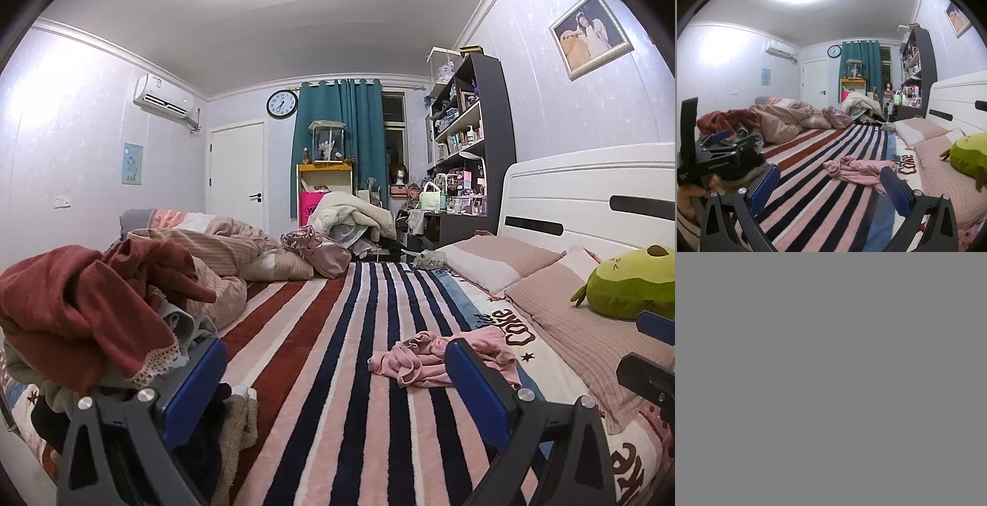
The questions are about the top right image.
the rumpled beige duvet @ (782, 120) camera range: 838 mm
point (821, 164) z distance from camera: 569 mm
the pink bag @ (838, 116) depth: 1134 mm
